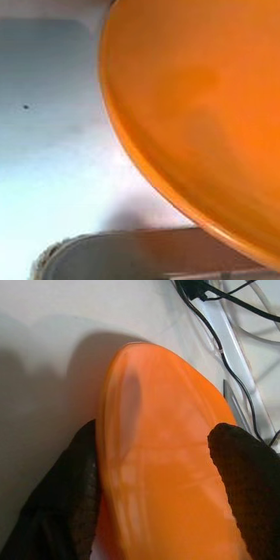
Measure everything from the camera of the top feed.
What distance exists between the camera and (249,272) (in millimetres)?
158

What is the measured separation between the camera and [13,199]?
17.8cm

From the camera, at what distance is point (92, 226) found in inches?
6.77

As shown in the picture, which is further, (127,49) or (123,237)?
(127,49)

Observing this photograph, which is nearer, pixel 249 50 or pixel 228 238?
pixel 228 238

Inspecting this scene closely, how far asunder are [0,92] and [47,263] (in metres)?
0.090

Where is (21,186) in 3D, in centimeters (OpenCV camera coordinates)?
(-4.1, 1.6, 18.3)

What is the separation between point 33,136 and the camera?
19.9 centimetres

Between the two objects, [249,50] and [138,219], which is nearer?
[138,219]

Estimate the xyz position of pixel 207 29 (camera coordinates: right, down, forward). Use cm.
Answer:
(2.9, -4.8, 22.3)

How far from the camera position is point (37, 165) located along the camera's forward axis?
19.0cm

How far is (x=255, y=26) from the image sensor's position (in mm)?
234

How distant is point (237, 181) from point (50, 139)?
2.91 inches

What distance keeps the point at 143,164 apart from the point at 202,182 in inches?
0.85

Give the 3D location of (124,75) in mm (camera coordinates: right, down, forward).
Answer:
(-6, -25, 196)

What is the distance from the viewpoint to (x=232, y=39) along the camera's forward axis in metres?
0.223

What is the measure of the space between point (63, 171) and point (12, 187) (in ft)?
0.061

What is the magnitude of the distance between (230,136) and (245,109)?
0.017 metres

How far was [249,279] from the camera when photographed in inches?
6.17

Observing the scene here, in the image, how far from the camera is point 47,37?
247mm
